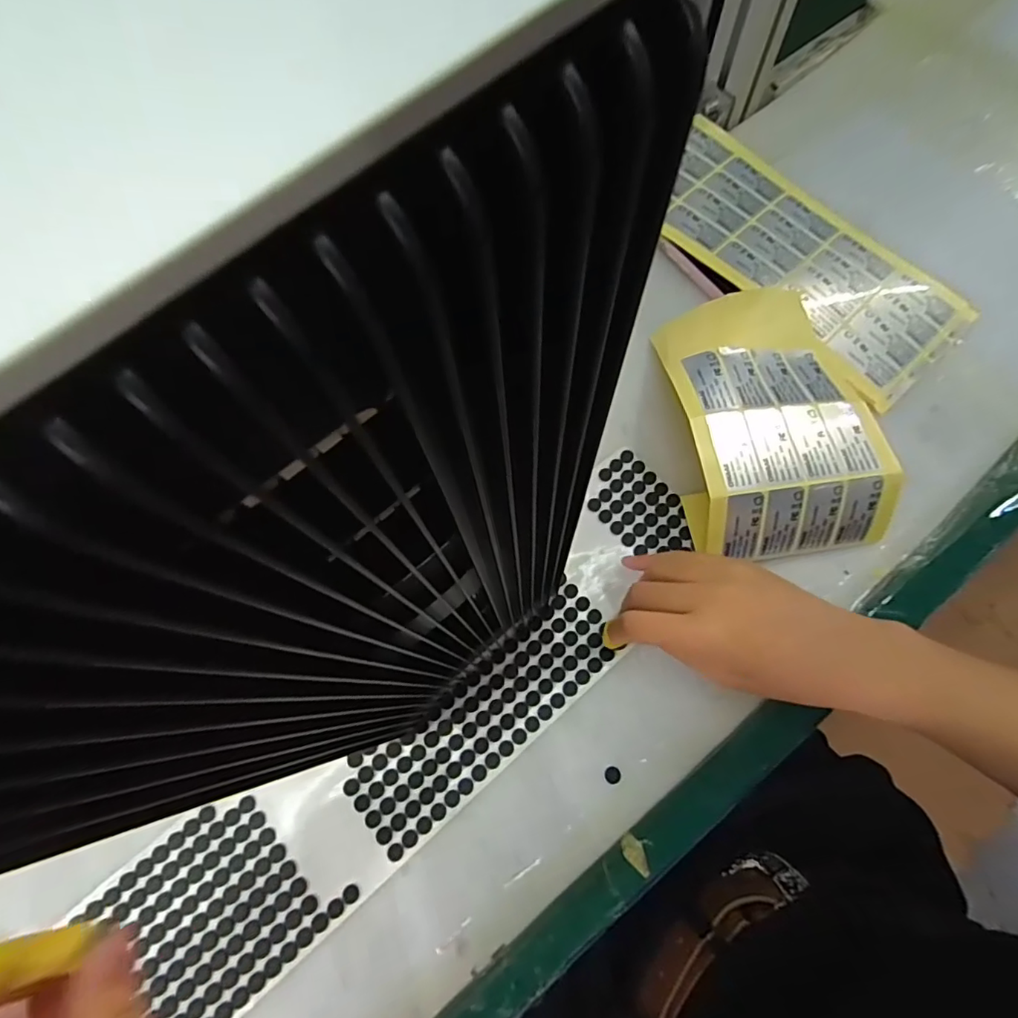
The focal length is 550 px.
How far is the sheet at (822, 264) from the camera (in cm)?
44.5
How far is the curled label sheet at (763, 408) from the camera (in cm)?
38.3
